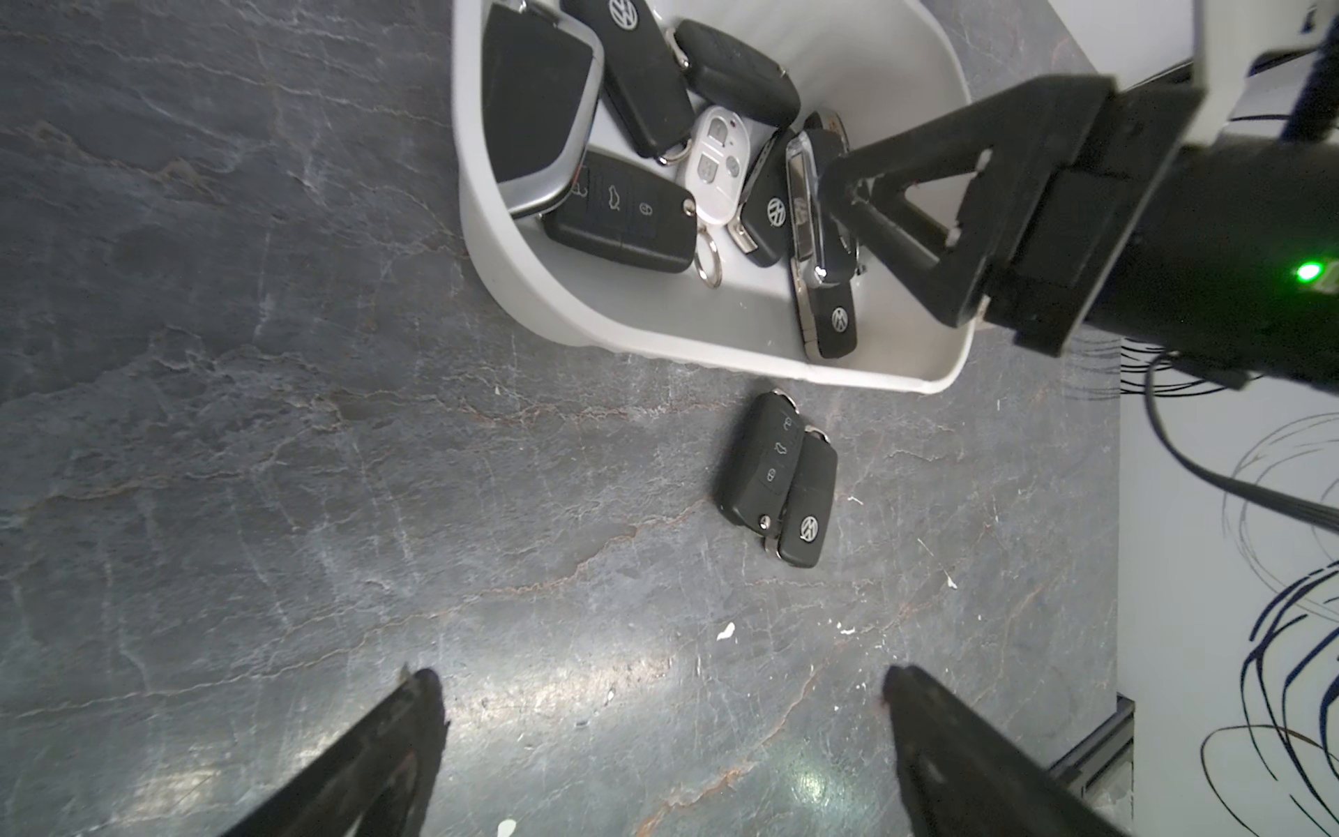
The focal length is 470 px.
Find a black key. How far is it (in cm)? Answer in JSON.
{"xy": [625, 216], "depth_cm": 18.0}
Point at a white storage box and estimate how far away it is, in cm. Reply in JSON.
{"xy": [867, 56], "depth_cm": 23.1}
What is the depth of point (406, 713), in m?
0.081
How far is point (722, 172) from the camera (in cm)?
21.4
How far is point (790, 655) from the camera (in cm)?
25.6
